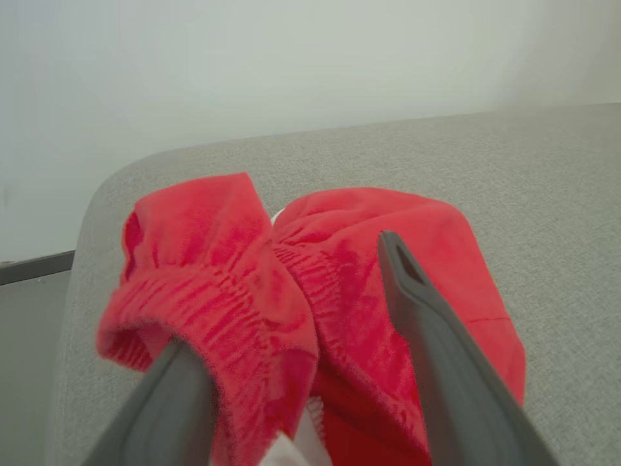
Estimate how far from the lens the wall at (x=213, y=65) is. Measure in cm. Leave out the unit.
50.8
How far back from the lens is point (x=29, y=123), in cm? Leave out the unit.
45.8
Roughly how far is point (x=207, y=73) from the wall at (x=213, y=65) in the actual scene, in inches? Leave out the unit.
0.6
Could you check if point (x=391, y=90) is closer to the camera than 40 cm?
no
